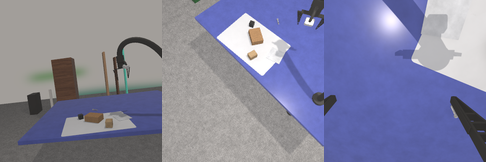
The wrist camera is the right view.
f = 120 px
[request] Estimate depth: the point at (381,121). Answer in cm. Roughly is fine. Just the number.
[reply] 50
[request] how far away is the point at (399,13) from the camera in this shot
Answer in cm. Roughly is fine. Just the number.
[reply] 33
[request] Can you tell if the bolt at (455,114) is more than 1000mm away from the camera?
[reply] no
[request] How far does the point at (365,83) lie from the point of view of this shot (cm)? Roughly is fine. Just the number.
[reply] 42
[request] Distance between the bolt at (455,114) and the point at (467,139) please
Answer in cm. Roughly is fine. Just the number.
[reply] 16
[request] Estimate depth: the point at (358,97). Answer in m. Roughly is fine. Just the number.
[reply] 0.45
